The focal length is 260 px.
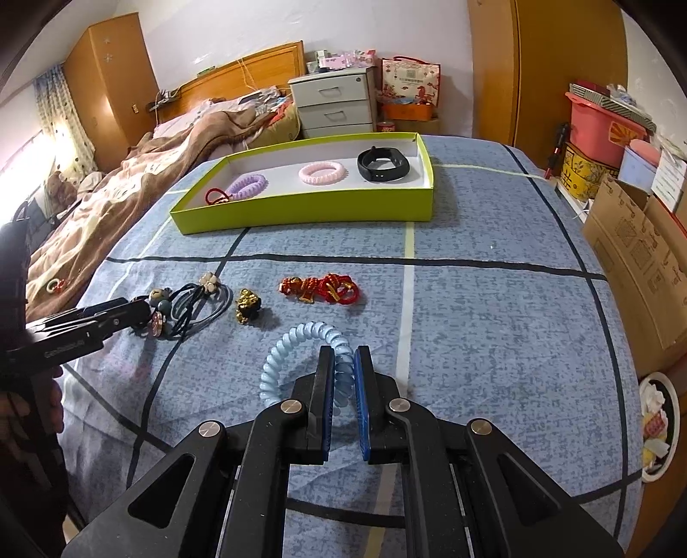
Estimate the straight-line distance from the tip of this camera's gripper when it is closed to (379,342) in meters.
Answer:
0.03

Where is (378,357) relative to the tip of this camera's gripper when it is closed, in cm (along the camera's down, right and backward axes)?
(0.1, 1.9, -1.2)

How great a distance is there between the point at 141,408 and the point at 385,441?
0.551 ft

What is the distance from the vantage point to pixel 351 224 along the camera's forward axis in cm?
22.0

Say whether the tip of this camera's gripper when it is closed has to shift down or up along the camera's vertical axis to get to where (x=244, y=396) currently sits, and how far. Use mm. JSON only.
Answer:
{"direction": "down", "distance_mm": 25}

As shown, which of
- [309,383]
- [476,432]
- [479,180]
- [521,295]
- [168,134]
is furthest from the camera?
[168,134]

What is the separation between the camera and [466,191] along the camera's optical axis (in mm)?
233

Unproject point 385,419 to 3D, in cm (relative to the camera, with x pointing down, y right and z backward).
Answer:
(4.1, 1.4, -7.5)

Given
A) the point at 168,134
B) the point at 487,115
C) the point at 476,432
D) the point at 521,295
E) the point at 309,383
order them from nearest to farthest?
the point at 476,432 → the point at 309,383 → the point at 521,295 → the point at 487,115 → the point at 168,134

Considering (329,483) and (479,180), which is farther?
(479,180)

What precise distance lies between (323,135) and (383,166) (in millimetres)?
1172

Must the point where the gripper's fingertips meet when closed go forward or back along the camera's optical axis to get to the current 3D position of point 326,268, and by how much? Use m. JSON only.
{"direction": "forward", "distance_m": 0.060}

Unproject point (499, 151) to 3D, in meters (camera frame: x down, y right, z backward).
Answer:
(-0.194, 0.224, -0.290)

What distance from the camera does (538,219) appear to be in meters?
0.19

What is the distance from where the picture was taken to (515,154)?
0.926ft

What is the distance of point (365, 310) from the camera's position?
6.38 inches

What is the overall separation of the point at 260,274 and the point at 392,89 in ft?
5.07

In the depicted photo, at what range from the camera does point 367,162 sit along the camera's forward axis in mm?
280

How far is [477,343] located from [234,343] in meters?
0.15

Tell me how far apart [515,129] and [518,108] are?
9.1 centimetres

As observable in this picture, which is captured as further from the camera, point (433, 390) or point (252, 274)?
point (252, 274)

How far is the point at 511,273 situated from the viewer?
16.0 centimetres

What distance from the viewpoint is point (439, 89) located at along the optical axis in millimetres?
1219

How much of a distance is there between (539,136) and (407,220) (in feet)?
3.16

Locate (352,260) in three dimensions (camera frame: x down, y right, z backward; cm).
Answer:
(-2.0, 0.8, -19.1)

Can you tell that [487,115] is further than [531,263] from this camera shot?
Yes

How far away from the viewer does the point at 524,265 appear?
0.16 metres
